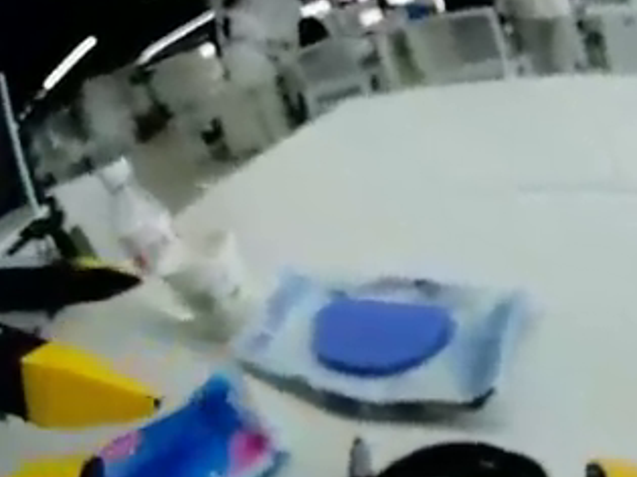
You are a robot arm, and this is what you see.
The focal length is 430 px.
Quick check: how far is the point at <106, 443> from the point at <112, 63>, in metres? About 5.37 m
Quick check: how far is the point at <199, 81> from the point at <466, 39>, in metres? About 3.35 m
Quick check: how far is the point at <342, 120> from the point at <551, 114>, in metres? About 0.49 m
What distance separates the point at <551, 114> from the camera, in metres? About 0.62 m
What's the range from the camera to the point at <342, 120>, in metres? About 0.98 m
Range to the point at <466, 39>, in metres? About 2.03 m
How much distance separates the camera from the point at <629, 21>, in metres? About 2.03 m
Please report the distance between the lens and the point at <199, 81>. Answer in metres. About 4.52 m
